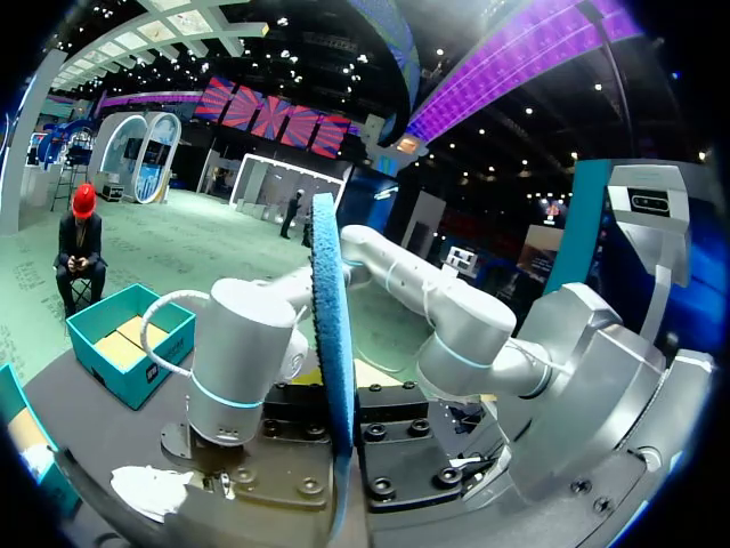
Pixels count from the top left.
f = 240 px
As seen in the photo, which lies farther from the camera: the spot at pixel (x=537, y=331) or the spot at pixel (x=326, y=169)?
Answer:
The spot at pixel (x=326, y=169) is further.
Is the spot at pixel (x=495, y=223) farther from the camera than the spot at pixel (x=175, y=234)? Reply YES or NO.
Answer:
YES
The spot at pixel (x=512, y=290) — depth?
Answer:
The camera is 4.66m from the spot at pixel (x=512, y=290).
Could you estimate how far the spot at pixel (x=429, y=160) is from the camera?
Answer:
It's about 6.18m away.
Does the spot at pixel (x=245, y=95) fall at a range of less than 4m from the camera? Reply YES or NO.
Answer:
NO
